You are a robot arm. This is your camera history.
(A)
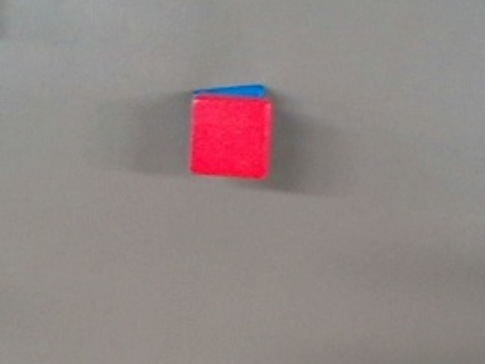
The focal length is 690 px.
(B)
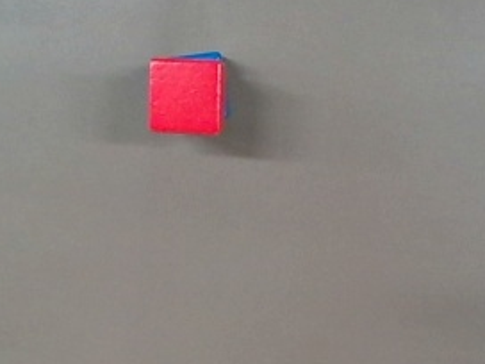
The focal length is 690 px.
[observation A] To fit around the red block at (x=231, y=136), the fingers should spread 49 mm.
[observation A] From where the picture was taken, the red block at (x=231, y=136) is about 438 mm away.
